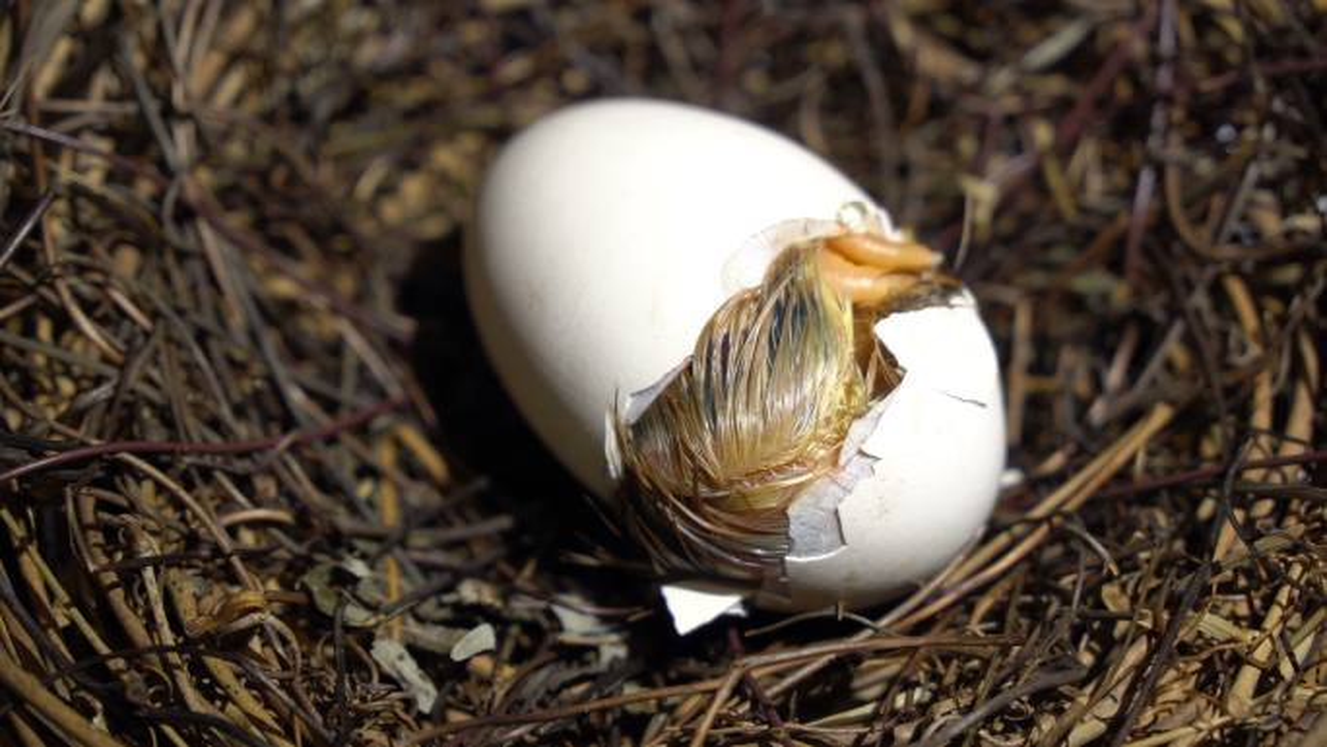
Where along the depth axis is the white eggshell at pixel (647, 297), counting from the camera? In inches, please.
6.6 in

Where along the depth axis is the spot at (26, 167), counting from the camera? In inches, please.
7.3 in

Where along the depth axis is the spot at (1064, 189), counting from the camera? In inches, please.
8.4 in

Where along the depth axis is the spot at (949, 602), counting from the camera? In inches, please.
7.0 in

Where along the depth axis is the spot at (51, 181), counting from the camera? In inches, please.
7.2 in

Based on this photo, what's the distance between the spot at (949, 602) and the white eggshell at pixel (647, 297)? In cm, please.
4.3 cm

